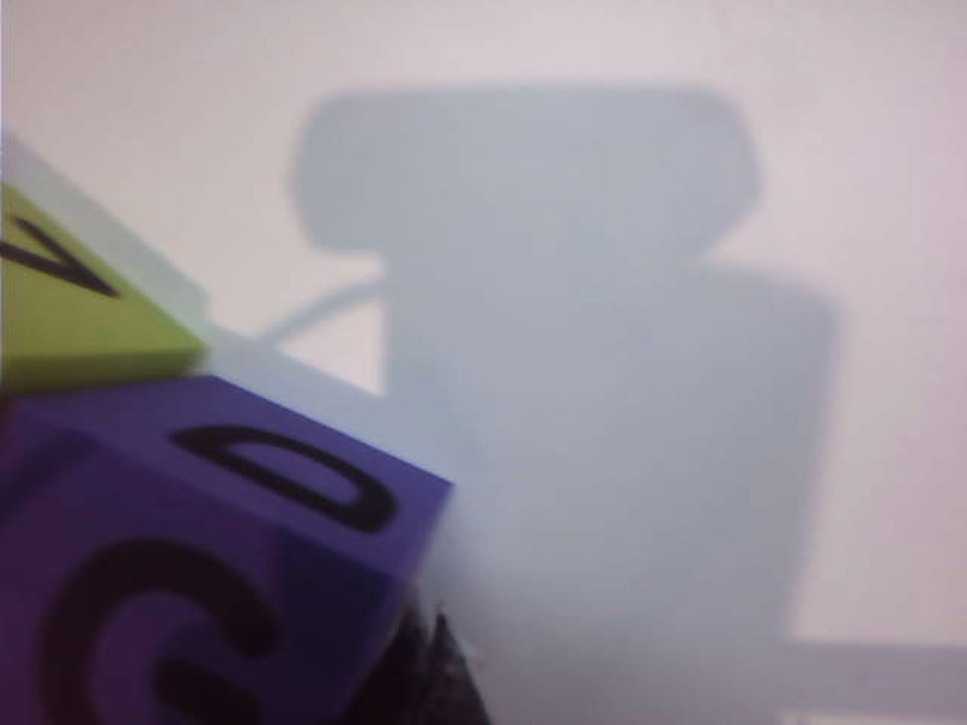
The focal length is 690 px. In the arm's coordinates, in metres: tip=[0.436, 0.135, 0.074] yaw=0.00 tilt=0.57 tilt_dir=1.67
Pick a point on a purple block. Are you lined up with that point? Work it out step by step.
Purple block: pixel (209, 552)
Going straight down, the gripper lands at: (459, 557)
Gap right in the image ~ -0.025 m
Gap up in the image ~ 0.013 m
Image right, in the arm's axes = (cos(yaw), sin(yaw)) = (cos(0.00), sin(0.00)) = (1.000, 0.000)
Image up, in the arm's axes = (-sin(yaw), cos(yaw)) = (0.000, 1.000)
Move = gap right * image right + gap up * image up = -0.025 * (1.000, 0.000) + 0.013 * (0.000, 1.000) = (-0.025, 0.013) m
Goal = tip + move = (0.436, 0.135) + (-0.025, 0.013) = (0.411, 0.148) m
Distance to move = sqrt((-0.025)**2 + 0.013**2) = 0.028 m
Lined up (within 0.02 m)? 0.028 >= 0.02, so no
